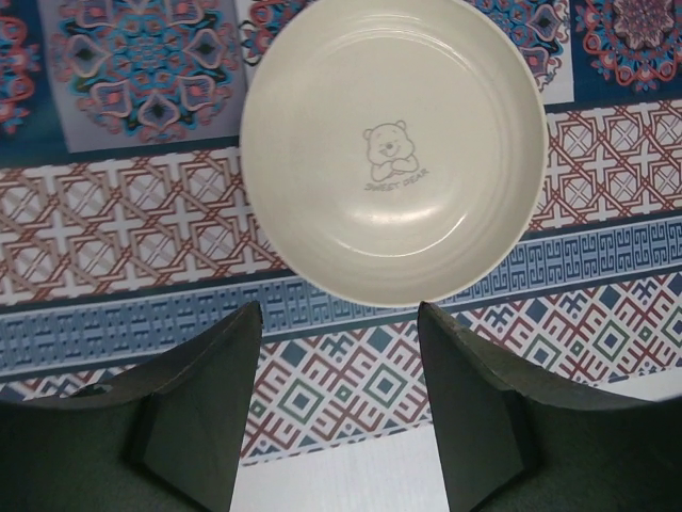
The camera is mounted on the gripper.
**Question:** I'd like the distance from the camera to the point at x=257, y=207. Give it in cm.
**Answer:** 25.8

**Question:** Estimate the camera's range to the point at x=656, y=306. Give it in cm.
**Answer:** 33.2

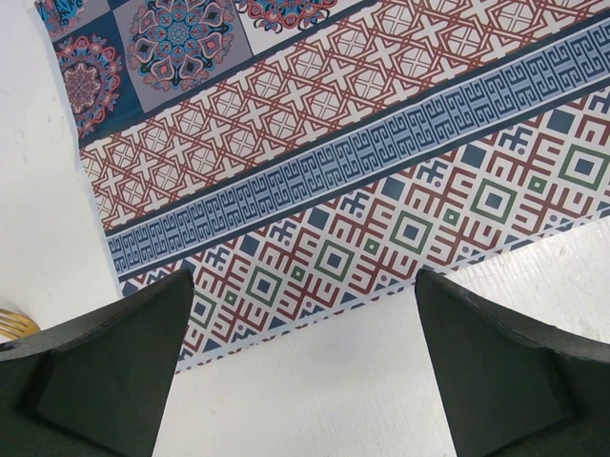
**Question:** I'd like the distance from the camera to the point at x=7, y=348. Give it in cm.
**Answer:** 7.6

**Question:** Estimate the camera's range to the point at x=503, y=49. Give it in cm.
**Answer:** 26.9

